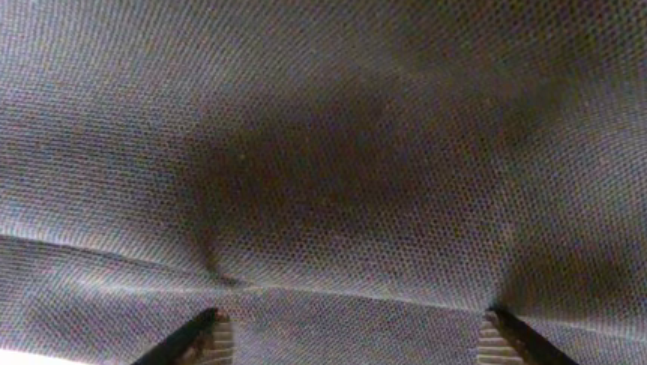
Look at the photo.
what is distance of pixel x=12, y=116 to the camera Somewhere near 9.2cm.
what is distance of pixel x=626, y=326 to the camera Somewhere near 9.2cm.
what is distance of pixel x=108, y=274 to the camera Somewhere near 10.7cm.
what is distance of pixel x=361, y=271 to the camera Somewhere near 9.4cm.
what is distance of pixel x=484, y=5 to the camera Somewhere near 6.4cm.
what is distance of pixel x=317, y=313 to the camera Somewhere near 11.1cm.
